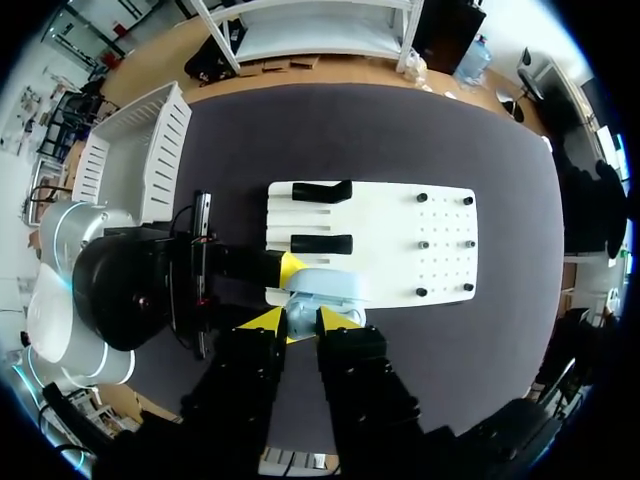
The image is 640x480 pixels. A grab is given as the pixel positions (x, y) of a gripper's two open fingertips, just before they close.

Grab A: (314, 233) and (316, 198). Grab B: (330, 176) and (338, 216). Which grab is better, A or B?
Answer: B

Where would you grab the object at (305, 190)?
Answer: [[321, 179], [321, 212]]

